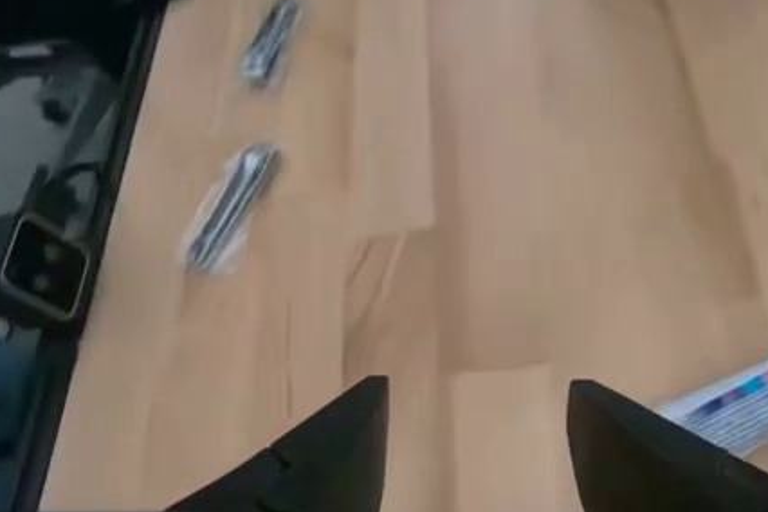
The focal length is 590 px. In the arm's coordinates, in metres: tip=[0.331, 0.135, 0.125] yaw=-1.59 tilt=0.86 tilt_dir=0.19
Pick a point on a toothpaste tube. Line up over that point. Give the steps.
Toothpaste tube: at (765, 399)
Spot straight below the gripper: (542, 505)
Error right in the picture ≈ 0.082 m
Error up in the picture ≈ 0.032 m
Picture right, in the arm's axes = (cos(yaw), sin(yaw)) = (cos(-1.59), sin(-1.59)) = (-0.019, -1.000)
Picture up, in the arm's axes = (-sin(yaw), cos(yaw)) = (1.000, -0.019)
Move = error right × picture right + error up × picture up = 0.082 × (-0.019, -1.000) + 0.032 × (1.000, -0.019) = (0.030, -0.083) m
New position = tip + move = (0.331, 0.135) + (0.030, -0.083) = (0.361, 0.052) m
Distance to move = √(0.030² + (-0.083)²) = 0.088 m
Lined up already (within 0.02 m)? 0.088 ≥ 0.02, so no
